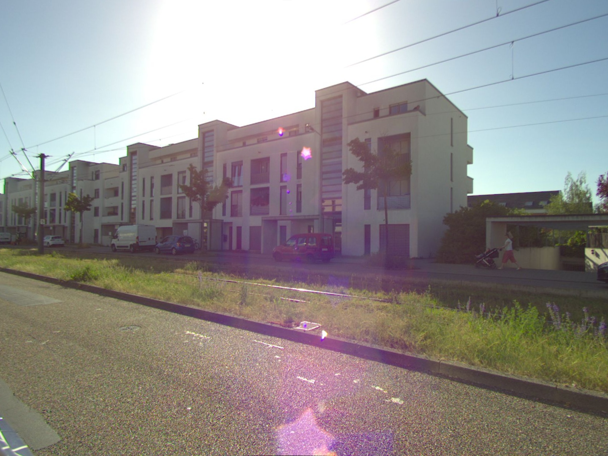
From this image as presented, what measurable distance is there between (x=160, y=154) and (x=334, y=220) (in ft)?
98.0

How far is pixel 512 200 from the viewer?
2671 inches

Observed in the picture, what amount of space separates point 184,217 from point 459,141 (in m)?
28.7

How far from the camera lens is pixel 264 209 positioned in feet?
114

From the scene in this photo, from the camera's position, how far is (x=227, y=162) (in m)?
37.6

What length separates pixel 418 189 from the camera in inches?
1022

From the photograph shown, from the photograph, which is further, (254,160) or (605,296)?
(254,160)

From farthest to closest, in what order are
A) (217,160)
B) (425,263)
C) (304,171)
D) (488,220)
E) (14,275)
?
1. (217,160)
2. (304,171)
3. (488,220)
4. (425,263)
5. (14,275)

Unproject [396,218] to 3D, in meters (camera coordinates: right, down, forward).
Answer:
(6.45, -0.67, 26.64)

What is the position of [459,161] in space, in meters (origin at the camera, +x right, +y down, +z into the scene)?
(13.60, -5.66, 33.59)

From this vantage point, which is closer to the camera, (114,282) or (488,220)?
(114,282)

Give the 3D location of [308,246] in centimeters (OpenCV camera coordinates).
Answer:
(27, 101, 2197)

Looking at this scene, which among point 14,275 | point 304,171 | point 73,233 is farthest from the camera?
point 73,233

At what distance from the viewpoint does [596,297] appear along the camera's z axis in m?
10.00

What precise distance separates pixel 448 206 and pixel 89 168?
5540 centimetres

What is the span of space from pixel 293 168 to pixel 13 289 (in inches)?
968

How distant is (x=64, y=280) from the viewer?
10575 millimetres

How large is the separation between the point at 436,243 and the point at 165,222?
100 ft

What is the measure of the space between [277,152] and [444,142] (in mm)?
13803

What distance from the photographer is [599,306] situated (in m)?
8.50

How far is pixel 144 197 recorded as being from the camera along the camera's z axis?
4715 centimetres

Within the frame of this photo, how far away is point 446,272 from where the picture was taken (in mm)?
17722

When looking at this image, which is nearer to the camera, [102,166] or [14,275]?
[14,275]
